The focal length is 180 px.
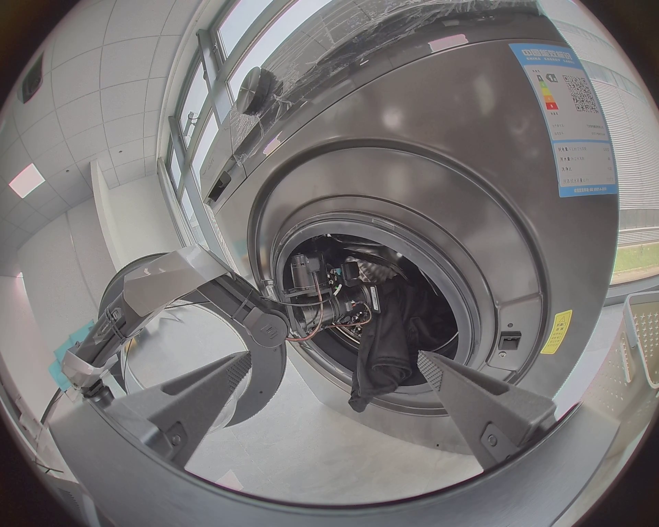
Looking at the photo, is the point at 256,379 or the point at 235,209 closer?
the point at 235,209

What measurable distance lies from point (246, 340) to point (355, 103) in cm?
40.1

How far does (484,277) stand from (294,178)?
0.687 feet

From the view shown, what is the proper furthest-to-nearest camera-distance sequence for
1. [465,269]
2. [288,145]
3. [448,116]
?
[288,145]
[465,269]
[448,116]

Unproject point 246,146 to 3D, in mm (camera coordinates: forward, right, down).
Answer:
(191, -107, -149)

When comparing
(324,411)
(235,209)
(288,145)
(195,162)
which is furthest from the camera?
(195,162)

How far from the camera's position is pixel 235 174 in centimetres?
23.7

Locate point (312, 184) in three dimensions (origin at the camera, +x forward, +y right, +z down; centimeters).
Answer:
(17.8, -1.8, -8.2)

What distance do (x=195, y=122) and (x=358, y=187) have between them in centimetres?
250.8

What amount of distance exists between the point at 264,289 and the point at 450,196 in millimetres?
351

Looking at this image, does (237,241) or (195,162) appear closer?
(237,241)

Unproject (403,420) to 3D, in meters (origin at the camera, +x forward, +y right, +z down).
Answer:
(0.292, 0.160, 0.344)

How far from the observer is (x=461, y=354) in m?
0.160

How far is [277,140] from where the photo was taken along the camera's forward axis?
167 mm

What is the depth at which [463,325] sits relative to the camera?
14.6 centimetres

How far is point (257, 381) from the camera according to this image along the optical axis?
359mm

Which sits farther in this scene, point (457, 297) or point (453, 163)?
point (457, 297)

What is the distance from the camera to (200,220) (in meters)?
2.066

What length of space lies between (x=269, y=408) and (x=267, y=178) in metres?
0.834

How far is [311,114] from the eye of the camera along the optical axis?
0.133 meters

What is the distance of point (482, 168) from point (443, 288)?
0.103 m

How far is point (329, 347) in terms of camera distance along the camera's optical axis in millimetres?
363

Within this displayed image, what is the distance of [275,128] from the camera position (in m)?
0.158
